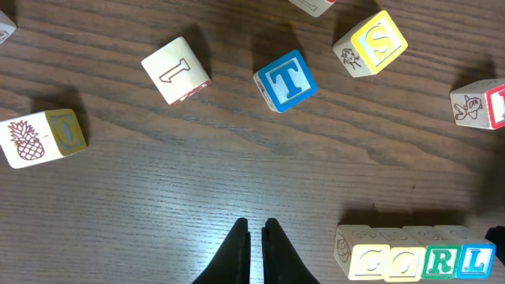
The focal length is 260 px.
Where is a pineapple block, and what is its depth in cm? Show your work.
Location: (43, 138)
Edge pixels: (35, 112), (47, 161)
Span in the image = sqrt((47 - 35)^2 + (161 - 112)^2) = 50 px
Real span ≈ 3.0 cm
Depth = focal length * real span / span in the image = 260 * 3.0 / 50 = 15.6 cm
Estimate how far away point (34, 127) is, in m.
0.15
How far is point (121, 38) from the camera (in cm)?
17.5
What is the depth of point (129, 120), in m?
0.18
